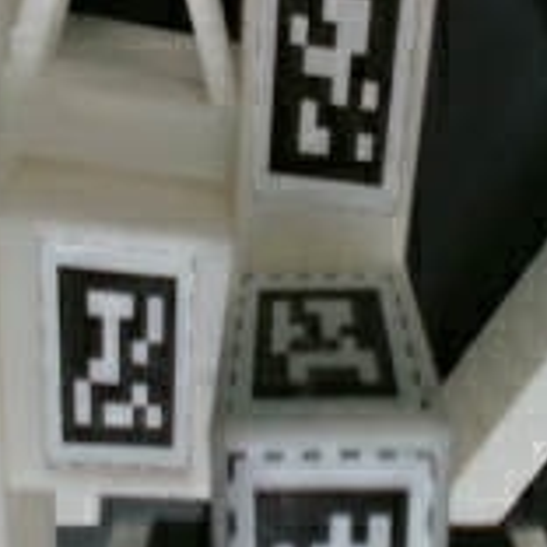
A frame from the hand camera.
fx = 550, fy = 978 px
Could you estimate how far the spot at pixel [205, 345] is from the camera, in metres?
0.124

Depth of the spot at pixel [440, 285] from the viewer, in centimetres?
21.4

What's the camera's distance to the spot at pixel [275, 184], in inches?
4.5

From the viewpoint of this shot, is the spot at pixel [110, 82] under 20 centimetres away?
yes

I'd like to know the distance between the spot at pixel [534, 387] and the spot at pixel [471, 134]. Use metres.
0.055

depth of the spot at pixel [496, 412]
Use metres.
0.198

